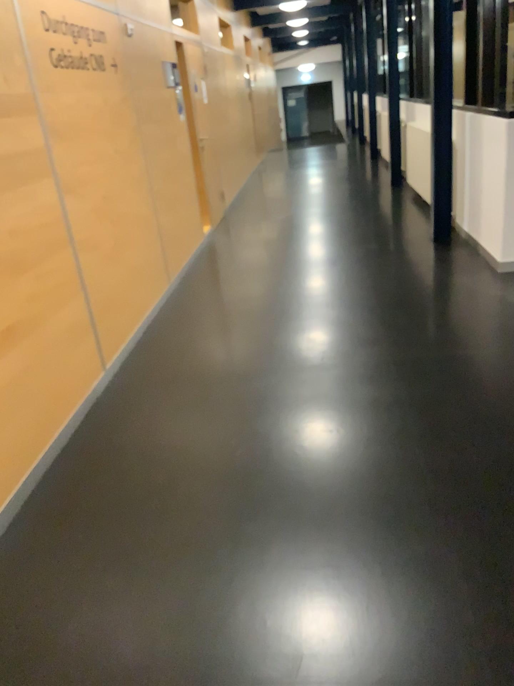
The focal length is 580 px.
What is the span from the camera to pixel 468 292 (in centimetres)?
394

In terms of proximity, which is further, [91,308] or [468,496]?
[91,308]

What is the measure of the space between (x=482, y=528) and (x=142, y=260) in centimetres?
300

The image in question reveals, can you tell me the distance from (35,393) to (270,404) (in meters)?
1.10

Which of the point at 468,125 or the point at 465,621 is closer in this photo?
the point at 465,621

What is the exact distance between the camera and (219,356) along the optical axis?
3.48 metres

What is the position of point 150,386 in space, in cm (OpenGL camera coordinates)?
(-59, -28, -324)

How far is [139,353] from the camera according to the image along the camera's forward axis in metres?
3.66

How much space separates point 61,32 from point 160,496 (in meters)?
2.47

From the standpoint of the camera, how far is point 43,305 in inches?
105

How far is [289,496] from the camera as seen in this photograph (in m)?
2.21

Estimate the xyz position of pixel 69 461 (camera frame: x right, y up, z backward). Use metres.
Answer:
(-0.84, -0.57, -2.62)

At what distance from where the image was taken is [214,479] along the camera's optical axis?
2.36 meters

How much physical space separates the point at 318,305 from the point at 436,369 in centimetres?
124

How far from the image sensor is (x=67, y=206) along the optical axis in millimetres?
2986

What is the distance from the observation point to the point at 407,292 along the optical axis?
411 cm

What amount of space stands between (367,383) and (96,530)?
4.87ft

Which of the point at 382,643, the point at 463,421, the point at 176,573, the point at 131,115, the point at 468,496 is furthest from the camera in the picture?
the point at 131,115

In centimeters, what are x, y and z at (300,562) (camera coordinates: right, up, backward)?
(14, -74, -188)

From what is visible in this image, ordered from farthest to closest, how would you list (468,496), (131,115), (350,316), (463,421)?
(131,115) > (350,316) > (463,421) > (468,496)

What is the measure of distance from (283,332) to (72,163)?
1.58 metres

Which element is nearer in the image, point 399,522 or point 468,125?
point 399,522

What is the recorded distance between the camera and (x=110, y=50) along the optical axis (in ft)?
12.4
